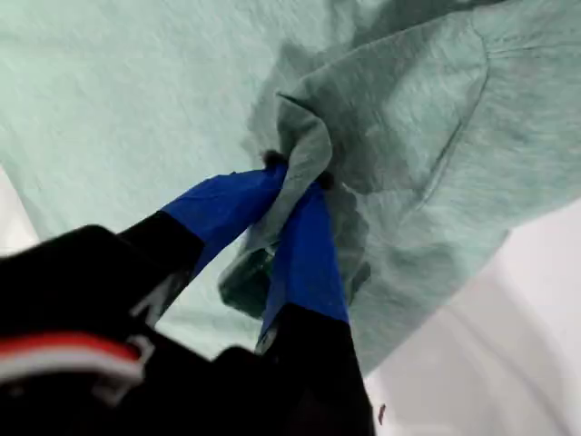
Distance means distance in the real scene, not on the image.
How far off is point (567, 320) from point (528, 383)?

The distance is about 3.7 centimeters.

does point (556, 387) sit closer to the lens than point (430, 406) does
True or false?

True.

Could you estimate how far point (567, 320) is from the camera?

18.1 centimeters.

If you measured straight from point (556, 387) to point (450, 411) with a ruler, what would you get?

Looks like 5.0 centimeters.

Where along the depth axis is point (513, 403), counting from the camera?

I'd estimate 20.5 centimeters.

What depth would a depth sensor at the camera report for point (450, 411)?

Its depth is about 22.1 centimeters.

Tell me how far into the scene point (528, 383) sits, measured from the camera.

Maybe 19.8 centimeters.

